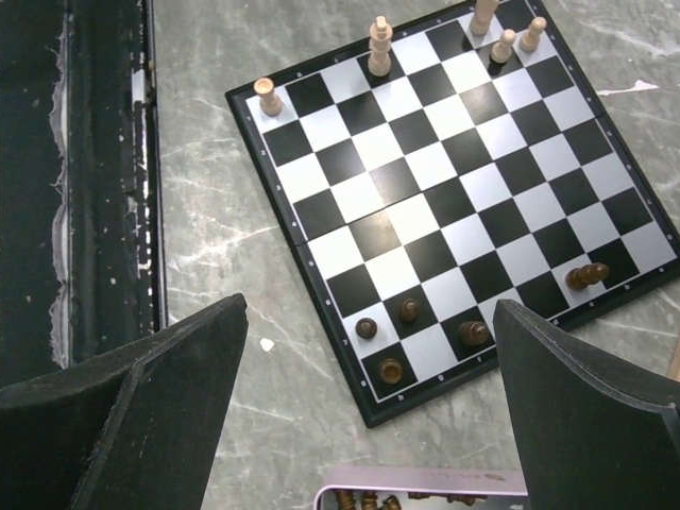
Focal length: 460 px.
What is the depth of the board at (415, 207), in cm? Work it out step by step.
True size ≈ 27.7 cm
Edge pixels: (297, 260), (610, 120)
Apparent size = √((610 − 297)² + (260 − 120)²) = 343 px
Depth = focal length × true size / apparent size = 460 × 27.7 / 343 = 37.1 cm
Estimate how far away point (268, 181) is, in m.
0.36
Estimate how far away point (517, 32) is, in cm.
39.1
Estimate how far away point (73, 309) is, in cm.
34.6
